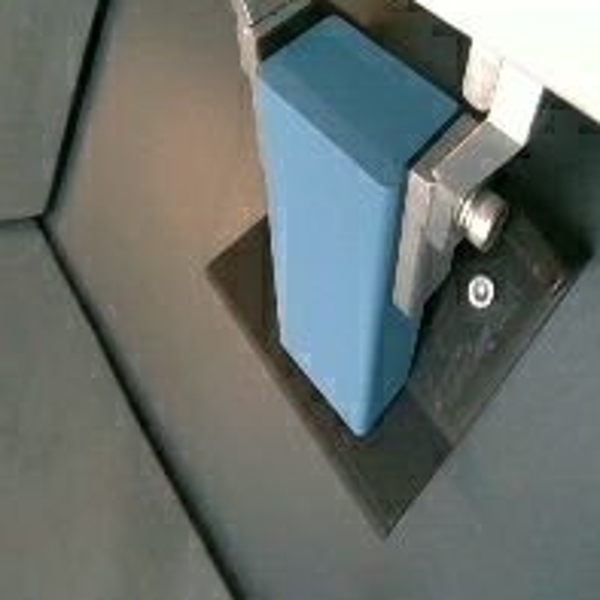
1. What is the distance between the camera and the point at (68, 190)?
35.6 centimetres
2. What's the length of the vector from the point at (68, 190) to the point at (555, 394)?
33.4 centimetres
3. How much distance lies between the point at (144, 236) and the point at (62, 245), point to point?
9.9 centimetres
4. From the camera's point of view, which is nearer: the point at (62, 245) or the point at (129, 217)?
the point at (129, 217)
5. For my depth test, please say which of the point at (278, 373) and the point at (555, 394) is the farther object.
the point at (278, 373)
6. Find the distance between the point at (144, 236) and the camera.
30.9 centimetres
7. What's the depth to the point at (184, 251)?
28.8 centimetres
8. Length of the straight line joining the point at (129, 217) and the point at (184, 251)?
5.4 centimetres
